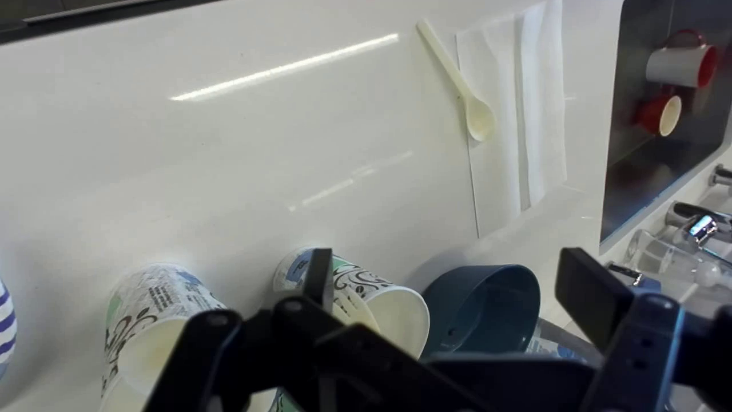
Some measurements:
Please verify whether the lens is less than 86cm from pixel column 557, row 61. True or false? true
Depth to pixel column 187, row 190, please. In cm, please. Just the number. 28.9
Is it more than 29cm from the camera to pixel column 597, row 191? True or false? true
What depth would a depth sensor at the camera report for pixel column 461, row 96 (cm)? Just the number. 41.4
